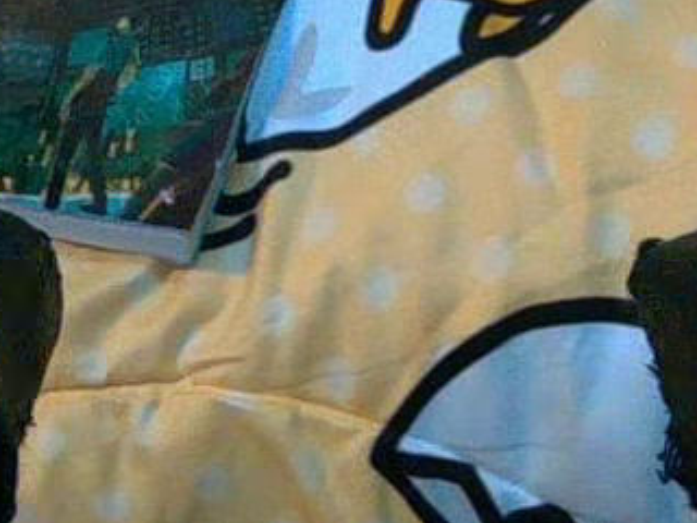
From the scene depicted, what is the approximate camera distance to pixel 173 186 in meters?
0.250

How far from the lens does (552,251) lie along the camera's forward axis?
0.229m

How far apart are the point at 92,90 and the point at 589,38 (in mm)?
151

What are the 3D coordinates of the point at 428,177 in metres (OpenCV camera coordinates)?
(0.021, -0.023, 0.241)

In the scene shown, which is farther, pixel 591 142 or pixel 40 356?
pixel 591 142

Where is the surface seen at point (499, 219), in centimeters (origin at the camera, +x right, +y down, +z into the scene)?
(3.9, -1.1, 23.4)

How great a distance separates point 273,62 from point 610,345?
0.419 ft

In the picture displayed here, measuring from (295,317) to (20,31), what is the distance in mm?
143

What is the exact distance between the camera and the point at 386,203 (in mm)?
242

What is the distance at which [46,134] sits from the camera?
0.878 feet

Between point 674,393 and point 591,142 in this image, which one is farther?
point 591,142

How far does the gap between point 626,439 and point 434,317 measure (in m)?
0.054

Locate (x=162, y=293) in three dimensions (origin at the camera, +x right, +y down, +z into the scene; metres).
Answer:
(-0.053, 0.009, 0.252)

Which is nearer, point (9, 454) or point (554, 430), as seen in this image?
point (9, 454)

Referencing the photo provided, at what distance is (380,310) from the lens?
0.237 m

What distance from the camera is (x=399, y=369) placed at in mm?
235

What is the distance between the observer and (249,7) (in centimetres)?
27.6

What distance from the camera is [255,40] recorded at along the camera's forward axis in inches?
10.64

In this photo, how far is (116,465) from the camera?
25.3 cm

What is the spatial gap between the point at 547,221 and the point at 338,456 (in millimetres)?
83

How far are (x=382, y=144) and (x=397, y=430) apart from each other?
0.077 m
